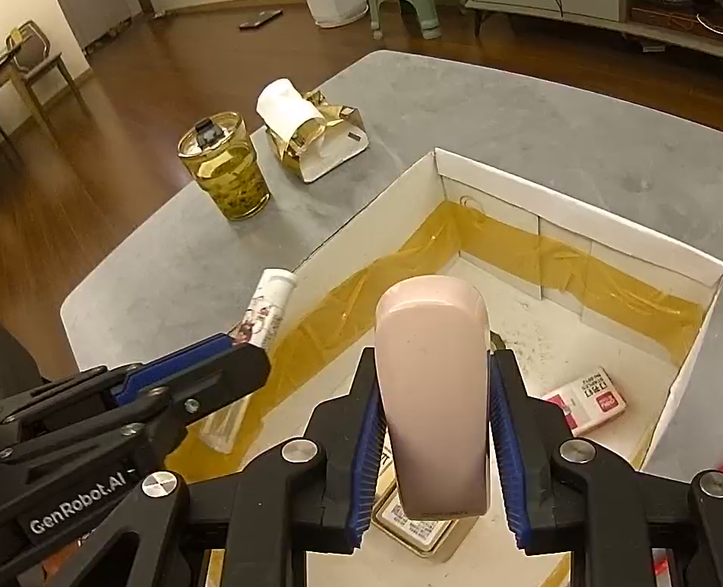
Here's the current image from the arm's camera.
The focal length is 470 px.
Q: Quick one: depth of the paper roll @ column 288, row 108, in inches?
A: 21 inches
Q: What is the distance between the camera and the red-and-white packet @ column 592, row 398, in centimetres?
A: 29 centimetres
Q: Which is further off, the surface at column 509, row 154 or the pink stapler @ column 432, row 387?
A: the surface at column 509, row 154
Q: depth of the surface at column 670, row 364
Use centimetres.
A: 29 centimetres
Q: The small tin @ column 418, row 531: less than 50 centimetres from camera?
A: yes
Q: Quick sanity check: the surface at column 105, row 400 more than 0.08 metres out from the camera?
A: yes
